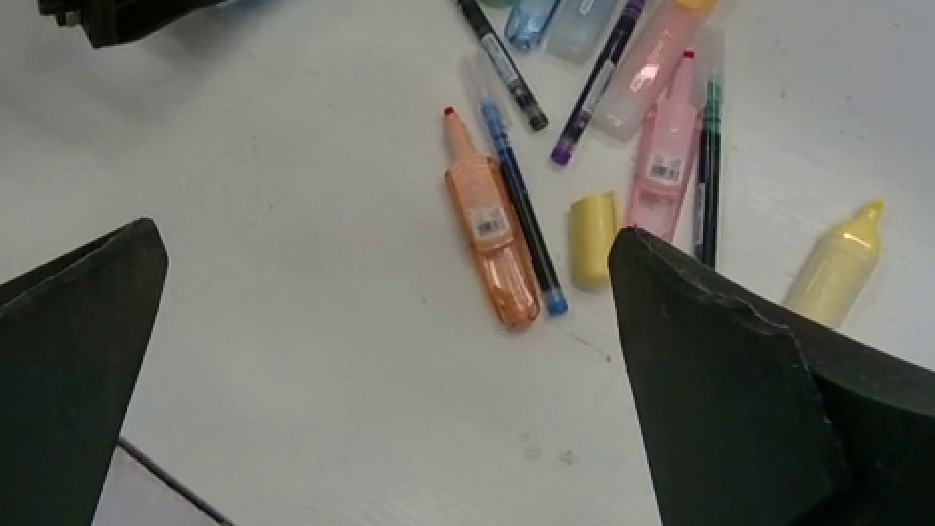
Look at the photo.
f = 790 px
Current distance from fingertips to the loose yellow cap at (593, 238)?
0.232 m

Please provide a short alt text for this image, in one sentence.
Assorted pens and highlighters lie scattered on a white surface between dark gripper fingers.

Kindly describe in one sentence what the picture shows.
The picture shows a white surface viewed from a gripper-mounted camera, with writing implements in several colours gathered mainly towards the top and right, and the gripper's dark fingers visible at the sides.

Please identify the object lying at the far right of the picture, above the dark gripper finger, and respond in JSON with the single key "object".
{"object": "yellow highlighter without its cap"}

